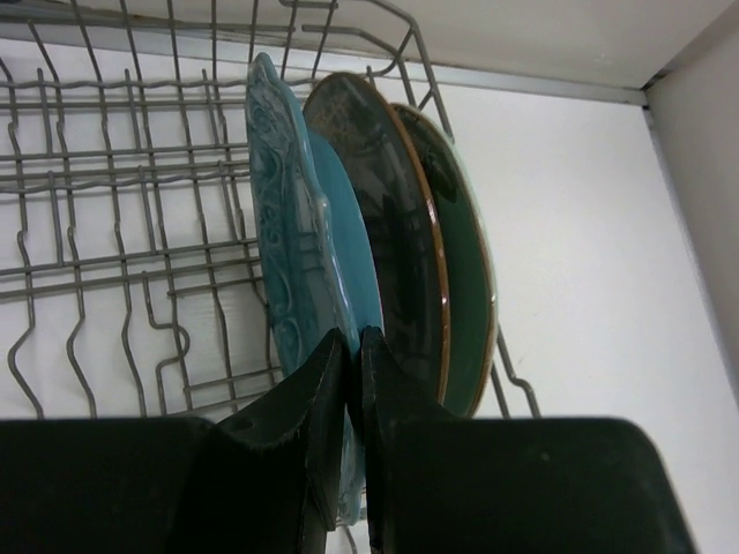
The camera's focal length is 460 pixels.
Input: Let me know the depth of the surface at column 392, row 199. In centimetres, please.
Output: Approx. 17.7 centimetres
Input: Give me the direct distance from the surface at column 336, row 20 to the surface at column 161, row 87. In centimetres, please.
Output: Approx. 16.1 centimetres
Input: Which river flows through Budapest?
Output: The Danube flows through Budapest.
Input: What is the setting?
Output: It is a metal wire rack set over a white surface.
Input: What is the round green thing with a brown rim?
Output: It is a green plate standing on its edge.
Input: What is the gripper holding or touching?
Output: The gripper's dark fingers are closed on the edge of a blue dish with a raised pattern.
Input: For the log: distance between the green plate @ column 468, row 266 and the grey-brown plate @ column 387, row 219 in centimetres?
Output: Approx. 3.8 centimetres
